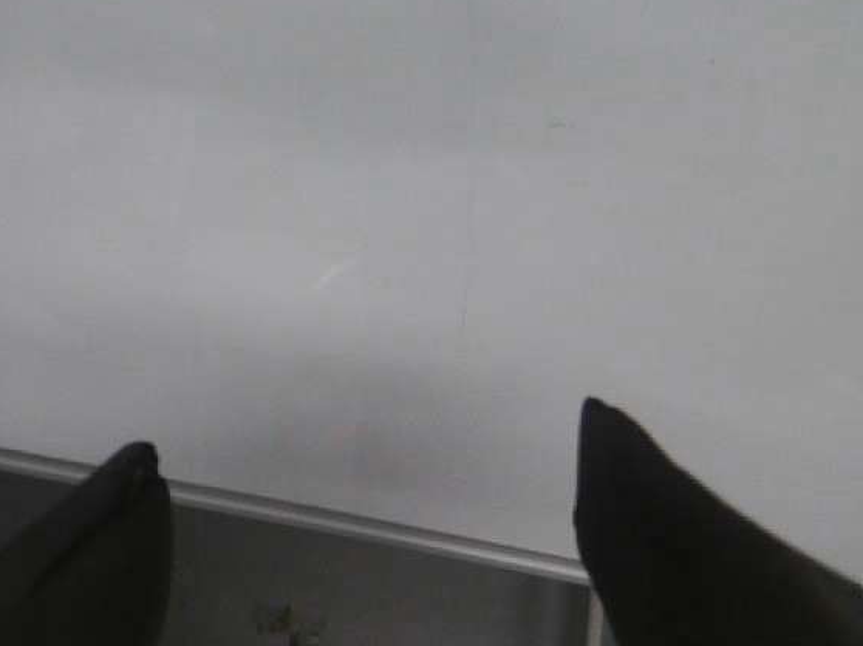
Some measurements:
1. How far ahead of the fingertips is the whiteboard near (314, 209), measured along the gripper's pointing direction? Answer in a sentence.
Ignoring sideways offset, the whiteboard is ahead of the fingertips along the tool axis by 209 millimeters.
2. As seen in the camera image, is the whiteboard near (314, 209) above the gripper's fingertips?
Yes.
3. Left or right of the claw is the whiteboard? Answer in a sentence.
The lateral correction needed for the whiteboard is to the left.
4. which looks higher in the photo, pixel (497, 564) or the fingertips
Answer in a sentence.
The fingertips are higher in the photo.
